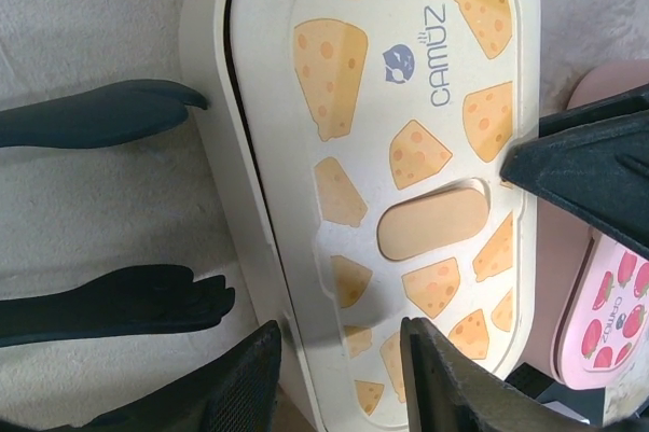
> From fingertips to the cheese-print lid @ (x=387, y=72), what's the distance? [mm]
~77 millimetres
